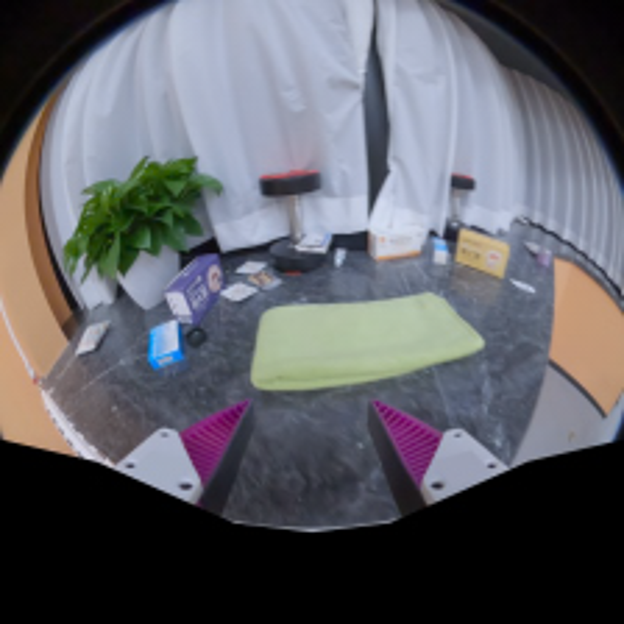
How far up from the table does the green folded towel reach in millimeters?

I'd say 39 millimetres.

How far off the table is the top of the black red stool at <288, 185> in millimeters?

Its top is 259 millimetres up.

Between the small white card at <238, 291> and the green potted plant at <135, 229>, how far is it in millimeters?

Around 308 millimetres, point to point.

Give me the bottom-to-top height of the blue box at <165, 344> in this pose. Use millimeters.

It's 27 millimetres tall.

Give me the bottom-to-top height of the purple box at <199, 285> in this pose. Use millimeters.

It stands 95 millimetres high.

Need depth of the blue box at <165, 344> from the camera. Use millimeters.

Roughly 422 millimetres.

